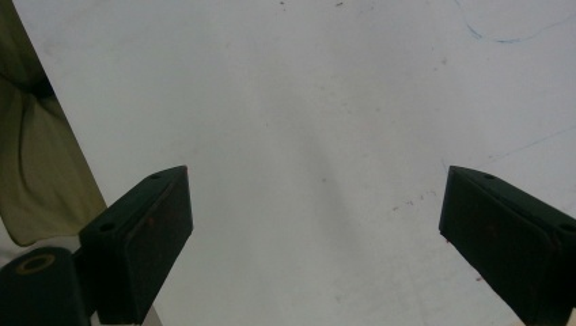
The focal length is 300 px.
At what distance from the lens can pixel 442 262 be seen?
220 mm

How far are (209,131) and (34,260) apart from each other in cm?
17.0

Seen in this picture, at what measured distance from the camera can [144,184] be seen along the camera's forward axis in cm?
8.4

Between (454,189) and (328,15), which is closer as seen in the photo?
(454,189)

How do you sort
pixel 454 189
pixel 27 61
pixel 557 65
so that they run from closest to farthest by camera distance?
pixel 454 189
pixel 557 65
pixel 27 61

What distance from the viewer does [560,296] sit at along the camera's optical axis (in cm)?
6.2

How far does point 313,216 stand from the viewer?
0.733 ft

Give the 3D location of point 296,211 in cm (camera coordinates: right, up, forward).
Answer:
(0.7, -3.7, 22.4)

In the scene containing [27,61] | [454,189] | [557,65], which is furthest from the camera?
[27,61]

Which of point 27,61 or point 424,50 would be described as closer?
point 424,50

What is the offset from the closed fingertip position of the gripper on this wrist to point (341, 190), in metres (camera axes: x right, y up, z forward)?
(0.031, -0.015, 0.109)

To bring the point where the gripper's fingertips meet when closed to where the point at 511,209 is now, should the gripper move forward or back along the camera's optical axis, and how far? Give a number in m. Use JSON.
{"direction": "back", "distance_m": 0.042}

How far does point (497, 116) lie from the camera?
21.1 centimetres

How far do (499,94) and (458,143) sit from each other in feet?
0.146

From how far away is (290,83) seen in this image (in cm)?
21.8

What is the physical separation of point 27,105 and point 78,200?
14.5cm

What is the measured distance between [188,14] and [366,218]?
0.202 meters

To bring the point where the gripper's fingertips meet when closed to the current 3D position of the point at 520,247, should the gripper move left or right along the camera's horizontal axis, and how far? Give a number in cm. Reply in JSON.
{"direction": "right", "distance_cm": 4.5}

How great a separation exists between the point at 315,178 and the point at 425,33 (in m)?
0.131

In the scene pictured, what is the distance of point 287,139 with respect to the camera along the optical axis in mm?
221

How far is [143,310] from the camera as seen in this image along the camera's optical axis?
69 mm

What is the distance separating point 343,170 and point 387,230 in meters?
0.056

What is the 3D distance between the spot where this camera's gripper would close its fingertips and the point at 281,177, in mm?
111

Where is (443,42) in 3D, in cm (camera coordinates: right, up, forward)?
(11.2, 8.6, 21.0)

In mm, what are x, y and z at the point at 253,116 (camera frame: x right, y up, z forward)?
(-26, 35, 221)

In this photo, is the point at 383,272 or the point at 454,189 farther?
the point at 383,272

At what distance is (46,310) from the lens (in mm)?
49
